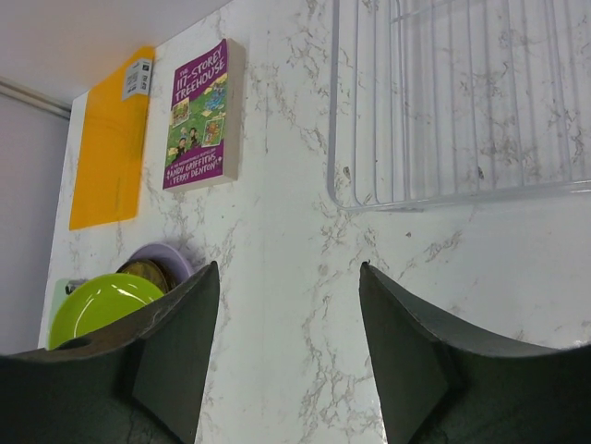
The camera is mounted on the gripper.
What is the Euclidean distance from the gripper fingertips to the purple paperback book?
420 mm, roughly.

